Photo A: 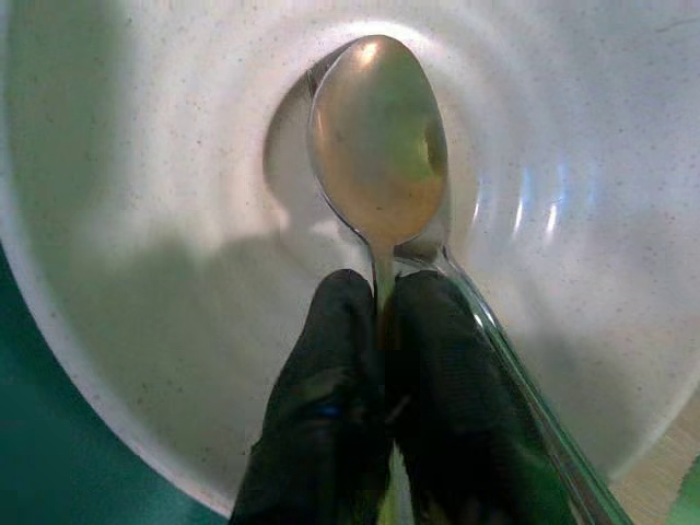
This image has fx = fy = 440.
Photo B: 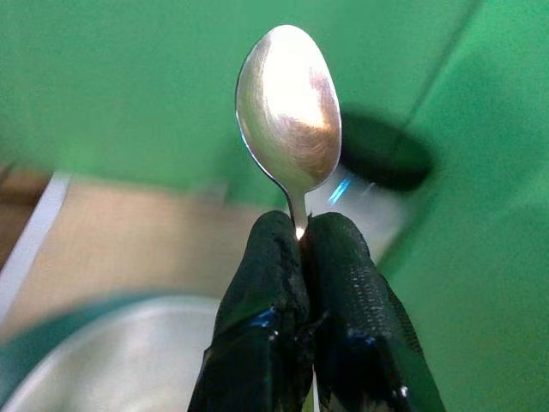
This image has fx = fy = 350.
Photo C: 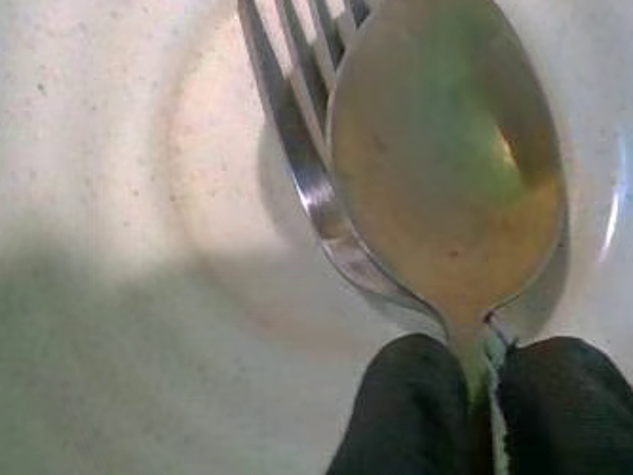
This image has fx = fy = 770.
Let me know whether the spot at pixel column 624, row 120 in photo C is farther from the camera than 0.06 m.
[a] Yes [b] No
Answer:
a
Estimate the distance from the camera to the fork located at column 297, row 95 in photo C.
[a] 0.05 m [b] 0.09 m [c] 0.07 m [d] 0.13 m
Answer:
d
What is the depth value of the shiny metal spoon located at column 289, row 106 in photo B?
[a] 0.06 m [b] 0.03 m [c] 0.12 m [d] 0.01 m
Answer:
c
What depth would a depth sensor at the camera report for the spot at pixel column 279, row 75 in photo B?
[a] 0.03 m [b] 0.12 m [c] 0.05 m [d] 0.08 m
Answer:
b
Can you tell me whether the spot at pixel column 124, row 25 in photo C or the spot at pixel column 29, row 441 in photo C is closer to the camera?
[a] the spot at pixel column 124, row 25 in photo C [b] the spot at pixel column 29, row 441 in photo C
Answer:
b
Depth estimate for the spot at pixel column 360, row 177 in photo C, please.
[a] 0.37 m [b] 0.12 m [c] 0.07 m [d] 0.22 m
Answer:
b
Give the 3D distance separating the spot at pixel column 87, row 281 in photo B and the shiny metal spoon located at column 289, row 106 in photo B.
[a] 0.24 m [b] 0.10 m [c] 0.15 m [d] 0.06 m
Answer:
a
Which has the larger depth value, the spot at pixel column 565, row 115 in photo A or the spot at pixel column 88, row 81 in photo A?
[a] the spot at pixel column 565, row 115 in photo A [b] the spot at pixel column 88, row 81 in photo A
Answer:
a
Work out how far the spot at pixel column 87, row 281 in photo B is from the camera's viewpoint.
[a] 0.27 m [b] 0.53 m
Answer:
a
